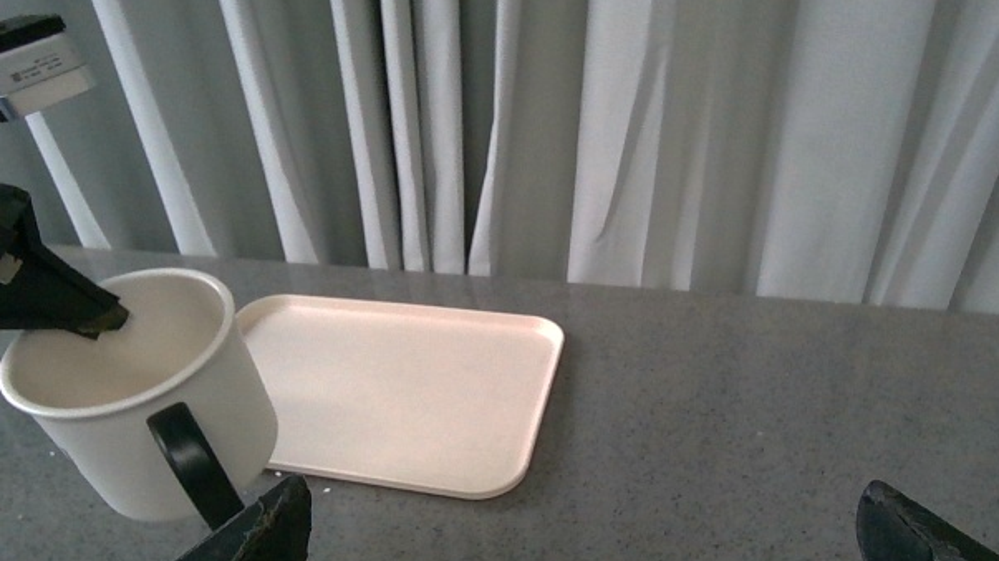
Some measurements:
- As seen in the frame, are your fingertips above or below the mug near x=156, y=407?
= Below.
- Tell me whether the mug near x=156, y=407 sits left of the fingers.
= Yep.
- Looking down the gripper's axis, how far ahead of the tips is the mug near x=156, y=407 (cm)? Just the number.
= 14.6
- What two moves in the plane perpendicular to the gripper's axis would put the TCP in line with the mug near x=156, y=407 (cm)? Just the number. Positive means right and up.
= -16.3, -8.7
